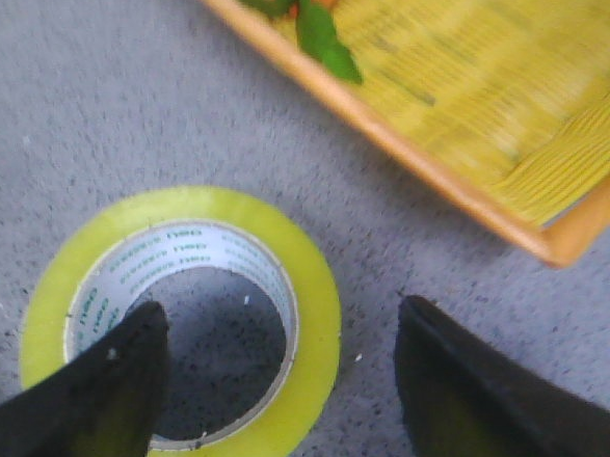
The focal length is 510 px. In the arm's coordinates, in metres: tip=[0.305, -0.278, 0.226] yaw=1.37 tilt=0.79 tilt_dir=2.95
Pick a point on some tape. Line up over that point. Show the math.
Tape: at (158, 234)
Where the gripper would land: (271, 387)
Error right in the picture: about -0.046 m
Error up in the picture: about 0.057 m
Picture right, in the arm's axes = (cos(yaw), sin(yaw)) = (cos(1.37), sin(1.37)) = (0.199, 0.980)
Picture up, in the arm's axes = (-sin(yaw), cos(yaw)) = (-0.980, 0.199)
Move = error right * picture right + error up * picture up = -0.046 * (0.199, 0.980) + 0.057 * (-0.980, 0.199) = (-0.065, -0.034) m
New position = tip + move = (0.305, -0.278) + (-0.065, -0.034) = (0.240, -0.312) m
Distance to move = sqrt((-0.065)^2 + (-0.034)^2) = 0.073 m
Already lined up (within 0.02 m)? 0.073 >= 0.02, so no
